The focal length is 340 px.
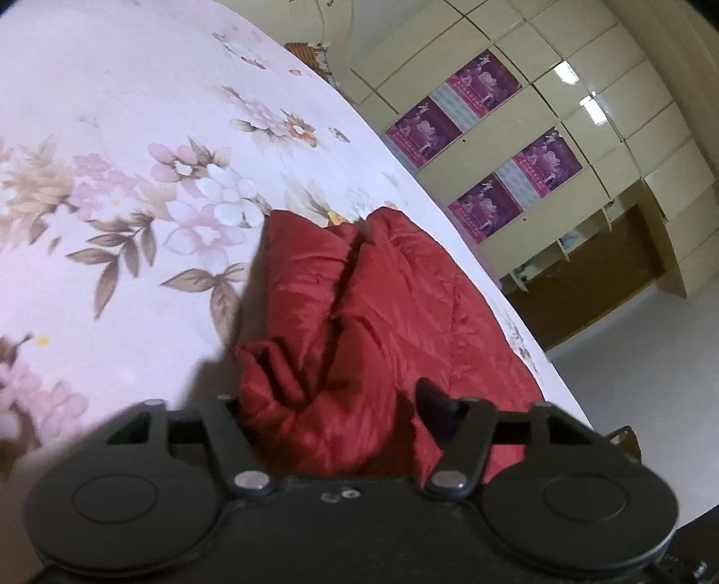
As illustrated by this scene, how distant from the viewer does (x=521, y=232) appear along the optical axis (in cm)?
228.2

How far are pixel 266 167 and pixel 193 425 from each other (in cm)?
23.2

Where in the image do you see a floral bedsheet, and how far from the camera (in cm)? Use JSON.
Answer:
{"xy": [134, 189], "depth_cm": 14.5}

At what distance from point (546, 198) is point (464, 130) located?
0.785 metres

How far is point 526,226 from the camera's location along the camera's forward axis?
2.245 metres

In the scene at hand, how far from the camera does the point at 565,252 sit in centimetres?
235.3

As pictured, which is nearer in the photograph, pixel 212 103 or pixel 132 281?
pixel 132 281

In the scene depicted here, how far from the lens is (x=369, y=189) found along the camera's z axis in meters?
0.412

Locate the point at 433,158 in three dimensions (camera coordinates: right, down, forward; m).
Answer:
(0.601, -1.086, 2.265)

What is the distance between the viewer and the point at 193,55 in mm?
277

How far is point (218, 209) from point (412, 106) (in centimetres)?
245.2

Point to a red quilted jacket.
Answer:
(382, 306)

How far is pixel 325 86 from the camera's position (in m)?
0.578

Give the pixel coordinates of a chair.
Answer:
(624, 440)

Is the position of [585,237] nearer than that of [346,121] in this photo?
No

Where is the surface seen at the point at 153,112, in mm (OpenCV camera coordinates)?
(-149, -143, 185)

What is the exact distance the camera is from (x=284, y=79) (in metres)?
0.452

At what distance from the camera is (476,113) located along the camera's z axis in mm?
2001

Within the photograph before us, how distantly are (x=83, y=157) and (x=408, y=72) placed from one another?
2.554 m

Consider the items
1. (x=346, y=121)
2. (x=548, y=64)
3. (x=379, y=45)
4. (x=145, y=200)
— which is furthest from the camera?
(x=379, y=45)
